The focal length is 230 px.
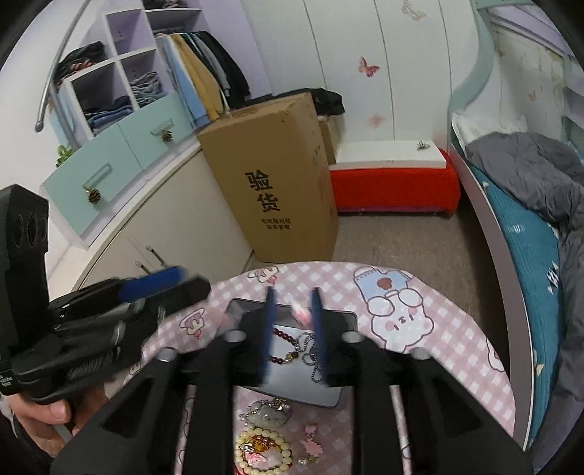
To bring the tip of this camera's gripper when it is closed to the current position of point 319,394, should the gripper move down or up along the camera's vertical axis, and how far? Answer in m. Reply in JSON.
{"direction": "down", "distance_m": 0.136}

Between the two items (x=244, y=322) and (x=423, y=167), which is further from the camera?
(x=423, y=167)

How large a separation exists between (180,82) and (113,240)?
760mm

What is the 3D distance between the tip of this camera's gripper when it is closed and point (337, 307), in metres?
0.168

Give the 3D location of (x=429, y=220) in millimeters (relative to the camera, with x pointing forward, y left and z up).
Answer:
(1215, -860, 106)

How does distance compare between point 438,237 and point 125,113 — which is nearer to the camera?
point 125,113

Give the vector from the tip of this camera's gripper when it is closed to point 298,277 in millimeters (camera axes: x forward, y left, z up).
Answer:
(201, -10, -22)

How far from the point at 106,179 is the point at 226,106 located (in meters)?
0.723

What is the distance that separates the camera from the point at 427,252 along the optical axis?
1076 millimetres

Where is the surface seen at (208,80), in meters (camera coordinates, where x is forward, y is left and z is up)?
(0.864, 0.407, 0.778)

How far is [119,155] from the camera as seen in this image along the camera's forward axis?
61.6 cm

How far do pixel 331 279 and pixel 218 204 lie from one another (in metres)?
0.858

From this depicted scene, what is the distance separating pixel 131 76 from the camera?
0.645 meters

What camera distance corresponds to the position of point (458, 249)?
3.315ft

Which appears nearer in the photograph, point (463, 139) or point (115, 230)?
point (115, 230)

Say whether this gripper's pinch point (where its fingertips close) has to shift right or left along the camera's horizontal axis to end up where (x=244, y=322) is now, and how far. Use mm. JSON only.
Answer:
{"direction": "left", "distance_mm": 22}

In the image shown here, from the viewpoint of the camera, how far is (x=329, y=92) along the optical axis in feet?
3.325

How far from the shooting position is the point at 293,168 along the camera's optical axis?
842 mm

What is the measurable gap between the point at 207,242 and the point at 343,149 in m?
0.967

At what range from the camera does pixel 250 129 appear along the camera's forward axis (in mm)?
745

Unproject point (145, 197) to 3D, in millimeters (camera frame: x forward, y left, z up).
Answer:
(667, 515, 142)

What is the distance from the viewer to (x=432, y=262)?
1.026m

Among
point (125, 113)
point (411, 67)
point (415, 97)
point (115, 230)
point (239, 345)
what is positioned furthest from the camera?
point (415, 97)

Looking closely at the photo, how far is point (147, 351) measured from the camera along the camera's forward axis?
0.961ft

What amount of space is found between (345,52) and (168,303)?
1427 mm

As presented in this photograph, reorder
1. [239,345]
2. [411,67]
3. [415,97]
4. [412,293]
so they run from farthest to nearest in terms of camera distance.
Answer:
[415,97], [411,67], [412,293], [239,345]

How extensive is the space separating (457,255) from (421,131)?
2.603ft
